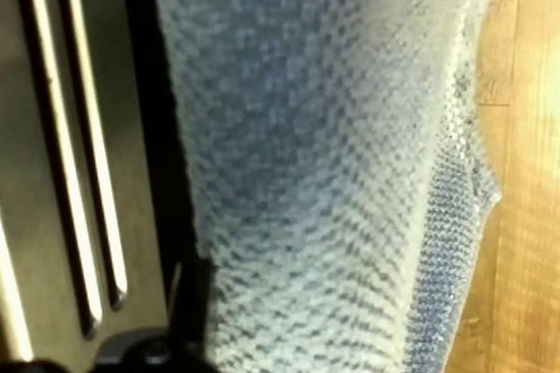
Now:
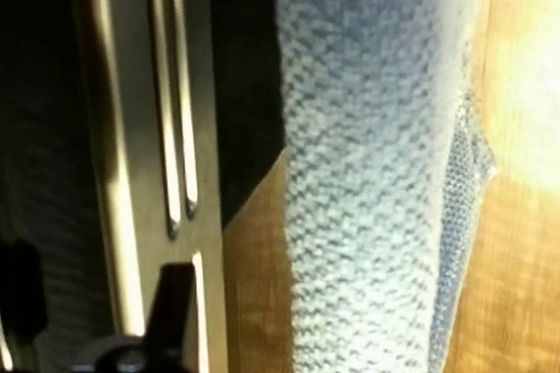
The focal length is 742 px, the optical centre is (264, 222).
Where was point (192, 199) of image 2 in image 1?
[121, 288]
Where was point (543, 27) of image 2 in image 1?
out of view
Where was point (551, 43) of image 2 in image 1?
out of view
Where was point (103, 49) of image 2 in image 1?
out of view
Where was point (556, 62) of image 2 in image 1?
out of view
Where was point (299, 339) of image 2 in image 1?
out of view
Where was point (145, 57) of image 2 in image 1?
[38, 152]
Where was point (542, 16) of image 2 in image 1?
out of view
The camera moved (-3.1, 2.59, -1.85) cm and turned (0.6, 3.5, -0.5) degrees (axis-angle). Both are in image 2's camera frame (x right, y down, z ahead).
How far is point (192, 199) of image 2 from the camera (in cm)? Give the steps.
Match in image 1: (121, 288)
Lens distortion: small
Corrected for the turn = (121, 288) rotated by (-0.6, -3.5, 0.5) degrees = (73, 295)
Shift in x = 73 - 192 = -119 px
Pixels from centre = 73 - 264 = -191 px
Depth = (focal length * move right - pixels from centre * move ahead) / shift = (742 * (-3.1) - (-191) * (-1.85)) / (-119) = (-2300.2 - 353.35) / (-119) = -2653.55 / (-119) = 22.3 cm
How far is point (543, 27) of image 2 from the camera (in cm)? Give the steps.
Match in image 1: out of view, so can't triangulate
Depth by eye ≈ 91.3 cm
